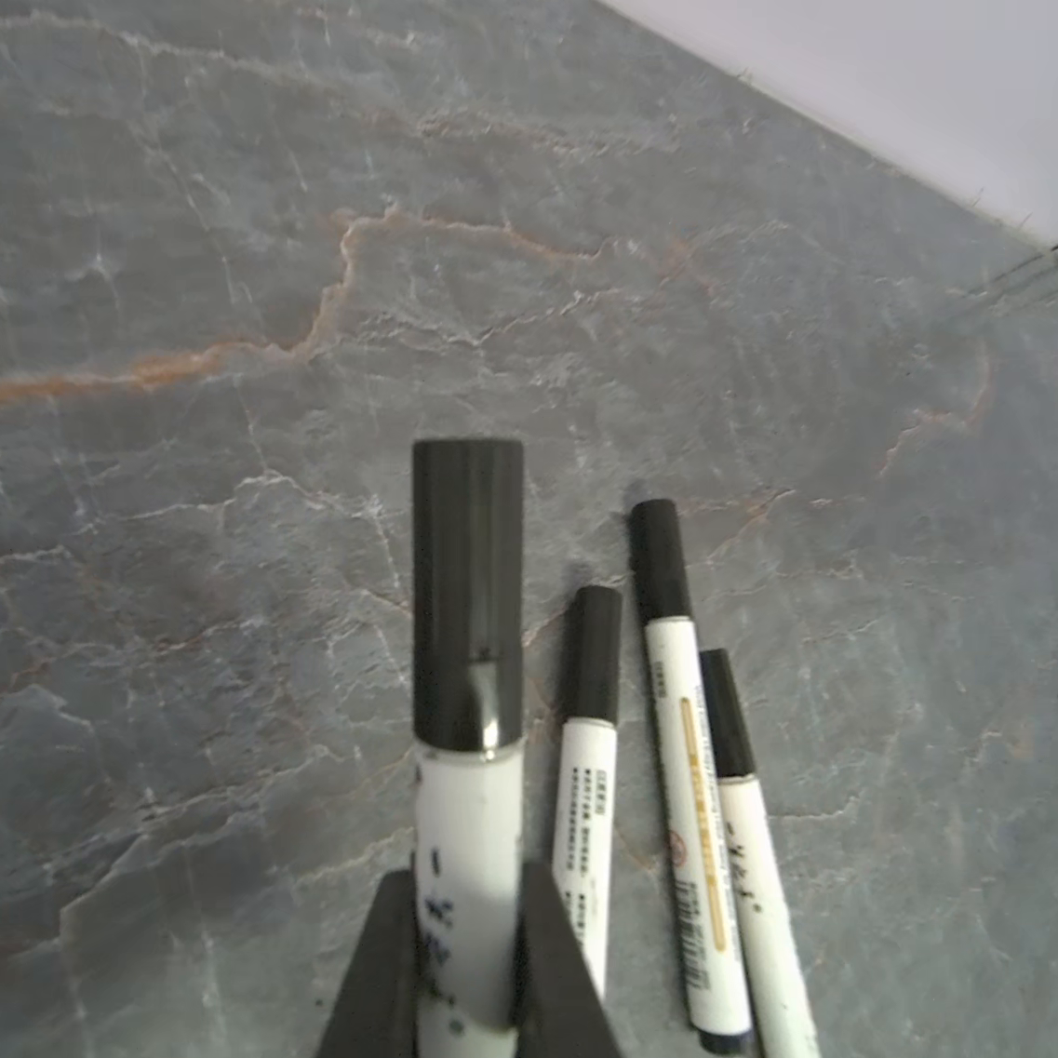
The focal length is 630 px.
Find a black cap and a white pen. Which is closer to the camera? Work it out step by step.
Black cap: at (467, 471), depth ≈ 7.1 cm
White pen: at (777, 983), depth ≈ 17.1 cm
Comparison: 7.1 < 17.1
Closer to the camera: black cap
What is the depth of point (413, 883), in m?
0.09
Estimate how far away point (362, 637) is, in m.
0.15
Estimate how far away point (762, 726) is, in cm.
20.7
